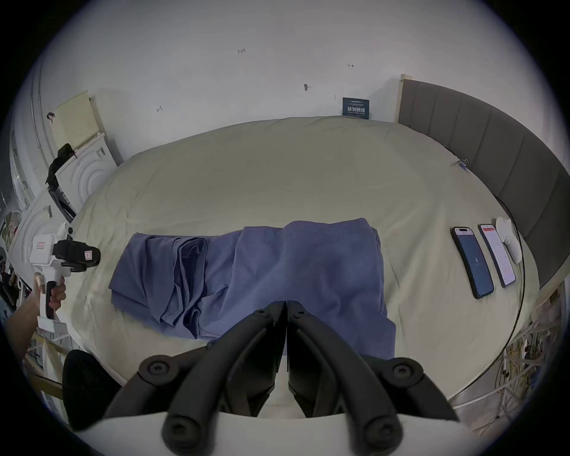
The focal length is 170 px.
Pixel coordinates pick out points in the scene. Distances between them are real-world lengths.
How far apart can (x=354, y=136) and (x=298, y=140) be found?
0.702 ft

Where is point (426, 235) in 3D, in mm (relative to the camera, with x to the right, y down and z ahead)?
(244, 12, 224)

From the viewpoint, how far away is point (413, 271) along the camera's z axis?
0.191m

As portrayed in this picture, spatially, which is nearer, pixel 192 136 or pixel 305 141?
pixel 305 141

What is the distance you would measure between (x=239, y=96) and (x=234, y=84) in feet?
0.281

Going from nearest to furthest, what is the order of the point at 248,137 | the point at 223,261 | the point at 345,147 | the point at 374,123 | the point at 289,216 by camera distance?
the point at 223,261 → the point at 289,216 → the point at 345,147 → the point at 248,137 → the point at 374,123

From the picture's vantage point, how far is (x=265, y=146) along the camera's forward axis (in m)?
0.507

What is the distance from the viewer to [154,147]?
93.6cm

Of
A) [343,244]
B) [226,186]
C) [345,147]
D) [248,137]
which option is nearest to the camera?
[343,244]

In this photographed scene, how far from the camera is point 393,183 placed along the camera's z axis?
0.321 metres

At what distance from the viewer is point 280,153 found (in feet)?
1.506

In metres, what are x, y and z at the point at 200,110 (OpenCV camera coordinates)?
(-0.534, -0.744, 0.811)

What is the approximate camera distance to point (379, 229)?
0.247 m

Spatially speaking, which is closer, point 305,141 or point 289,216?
point 289,216

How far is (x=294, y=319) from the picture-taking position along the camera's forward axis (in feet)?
0.261

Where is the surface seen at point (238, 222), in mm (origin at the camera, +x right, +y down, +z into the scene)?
(-81, -10, 284)

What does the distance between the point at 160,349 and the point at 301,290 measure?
217 millimetres

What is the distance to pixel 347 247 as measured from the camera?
0.180 metres

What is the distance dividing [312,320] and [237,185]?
1.122 feet

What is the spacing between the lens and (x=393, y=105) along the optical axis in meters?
0.749

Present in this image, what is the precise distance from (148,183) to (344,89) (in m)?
1.098

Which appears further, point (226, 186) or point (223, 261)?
point (226, 186)

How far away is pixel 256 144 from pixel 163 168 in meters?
0.384
